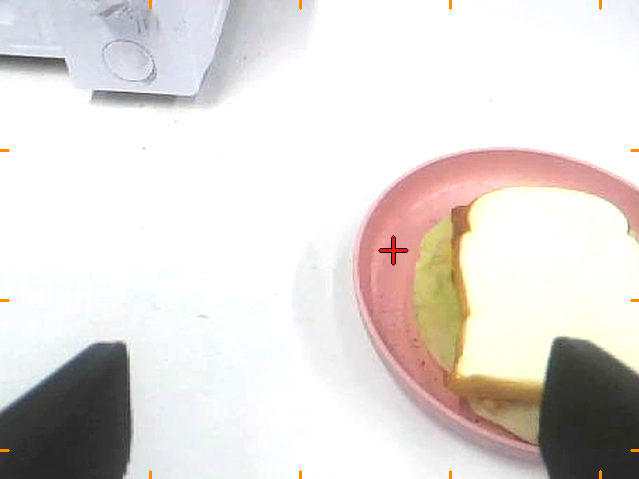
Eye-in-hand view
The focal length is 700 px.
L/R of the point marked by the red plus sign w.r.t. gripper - right
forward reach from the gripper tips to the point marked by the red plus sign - 30 centimeters
